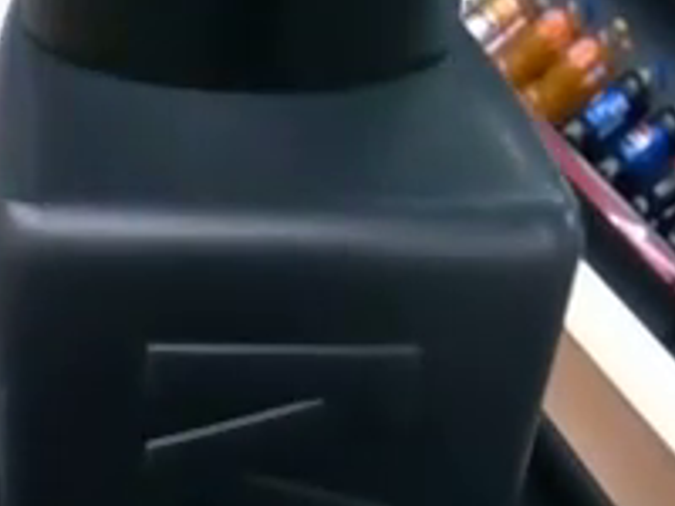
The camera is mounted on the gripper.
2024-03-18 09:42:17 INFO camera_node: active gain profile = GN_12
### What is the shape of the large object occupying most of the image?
Boxy, with rounded edges

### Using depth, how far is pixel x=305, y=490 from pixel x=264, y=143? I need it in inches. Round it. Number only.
1

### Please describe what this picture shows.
A dark, smooth, box-like object with rounded edges fills most of the view, with a row of bottles holding orange and dark contents at the upper right.

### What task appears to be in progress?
No particular task can be determined from this image alone.

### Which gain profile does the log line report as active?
GN_12

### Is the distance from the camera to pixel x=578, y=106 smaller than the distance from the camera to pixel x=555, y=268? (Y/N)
N

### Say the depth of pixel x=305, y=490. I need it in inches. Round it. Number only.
3

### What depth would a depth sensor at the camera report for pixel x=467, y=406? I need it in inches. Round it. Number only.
3

